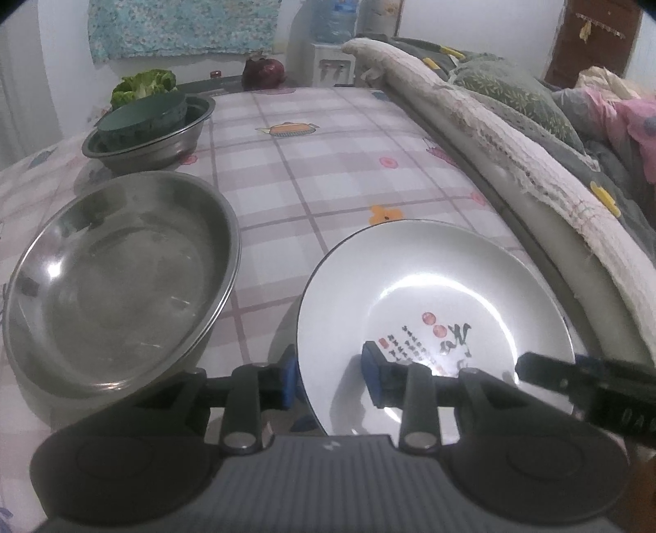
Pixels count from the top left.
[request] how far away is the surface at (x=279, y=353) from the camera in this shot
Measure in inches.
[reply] 7.0 in
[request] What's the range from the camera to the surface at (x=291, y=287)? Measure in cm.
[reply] 20.9 cm
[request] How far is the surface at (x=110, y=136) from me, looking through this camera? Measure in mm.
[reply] 238 mm
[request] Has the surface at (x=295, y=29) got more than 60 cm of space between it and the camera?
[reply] yes
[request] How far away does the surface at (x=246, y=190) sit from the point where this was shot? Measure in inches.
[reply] 10.7 in
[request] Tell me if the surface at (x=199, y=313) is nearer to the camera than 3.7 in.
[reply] no
